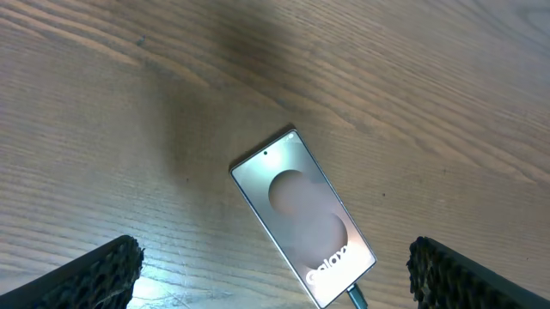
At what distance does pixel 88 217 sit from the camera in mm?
224

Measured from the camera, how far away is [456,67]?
0.360 meters

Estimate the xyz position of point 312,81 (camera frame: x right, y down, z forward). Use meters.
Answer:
(0.037, -0.077, 0.296)

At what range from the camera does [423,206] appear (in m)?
0.321

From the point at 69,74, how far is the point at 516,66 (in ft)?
1.787

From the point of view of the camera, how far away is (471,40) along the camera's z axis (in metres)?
0.373

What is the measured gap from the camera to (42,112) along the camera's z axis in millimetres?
222

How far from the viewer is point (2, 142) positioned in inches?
8.39

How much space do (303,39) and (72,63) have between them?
0.709 ft

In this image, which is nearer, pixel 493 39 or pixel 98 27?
pixel 98 27

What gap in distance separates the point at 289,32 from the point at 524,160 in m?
0.364

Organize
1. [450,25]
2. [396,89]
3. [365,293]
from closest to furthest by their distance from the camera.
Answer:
[365,293]
[396,89]
[450,25]

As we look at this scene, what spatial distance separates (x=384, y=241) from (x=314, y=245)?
0.087 m

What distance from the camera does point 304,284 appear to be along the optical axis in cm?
26.2

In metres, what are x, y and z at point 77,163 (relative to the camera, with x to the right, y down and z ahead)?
(-0.163, 0.007, 0.226)

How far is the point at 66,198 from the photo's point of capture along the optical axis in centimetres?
22.1

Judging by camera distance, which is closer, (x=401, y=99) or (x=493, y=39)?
(x=401, y=99)

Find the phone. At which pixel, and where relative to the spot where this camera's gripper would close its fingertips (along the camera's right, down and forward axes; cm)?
(301,215), offset (2.4, 2.4, 17.1)
